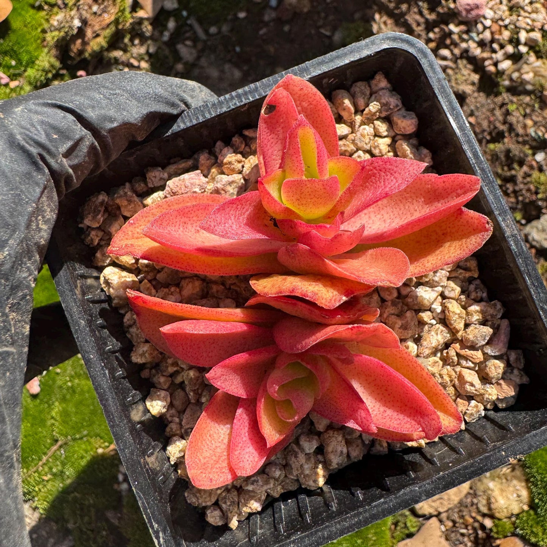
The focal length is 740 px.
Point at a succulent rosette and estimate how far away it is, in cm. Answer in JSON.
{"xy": [313, 214], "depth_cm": 13.4}
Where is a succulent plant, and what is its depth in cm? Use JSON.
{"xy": [304, 288], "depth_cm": 12.9}
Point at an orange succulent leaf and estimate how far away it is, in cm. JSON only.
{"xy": [178, 257], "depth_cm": 14.3}
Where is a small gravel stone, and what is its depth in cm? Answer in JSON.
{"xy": [186, 184], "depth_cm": 16.2}
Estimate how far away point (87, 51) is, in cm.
22.2
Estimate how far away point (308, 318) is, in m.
0.136
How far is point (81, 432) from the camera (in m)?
0.229
